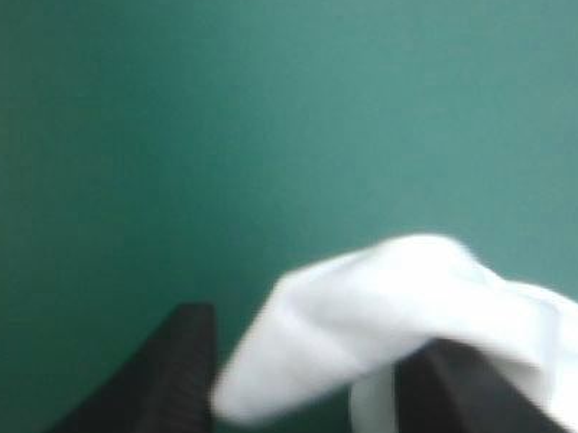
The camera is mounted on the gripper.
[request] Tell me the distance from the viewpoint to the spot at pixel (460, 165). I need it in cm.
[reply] 17.5
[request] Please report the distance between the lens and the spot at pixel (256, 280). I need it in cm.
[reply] 17.4
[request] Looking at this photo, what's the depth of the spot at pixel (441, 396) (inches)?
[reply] 3.6
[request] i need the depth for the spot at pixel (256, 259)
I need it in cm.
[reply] 17.5
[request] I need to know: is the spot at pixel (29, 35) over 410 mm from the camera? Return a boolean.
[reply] False
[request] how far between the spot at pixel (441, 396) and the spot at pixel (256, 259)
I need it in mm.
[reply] 88
